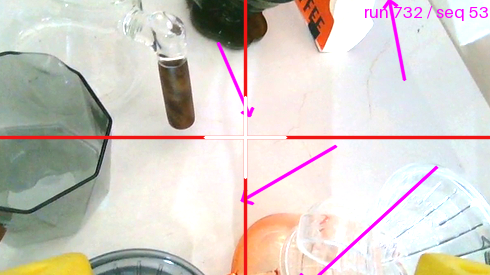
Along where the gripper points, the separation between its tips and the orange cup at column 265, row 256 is 0.15 metres.
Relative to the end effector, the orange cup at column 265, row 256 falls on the right.
